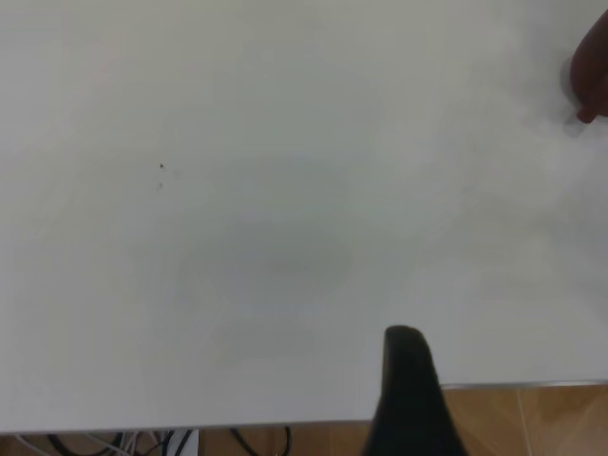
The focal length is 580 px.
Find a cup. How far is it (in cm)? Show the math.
Pixel: (594, 67)
Edges: (588, 31), (588, 123)
Apparent size = 123 - 31 = 92 px
True size ~ 8.1 cm
Distance = focal length * true size / apparent size = 580 * 8.1 / 92 = 51.1 cm
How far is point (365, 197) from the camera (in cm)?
52.9
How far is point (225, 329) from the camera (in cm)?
48.6
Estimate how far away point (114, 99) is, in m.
0.569
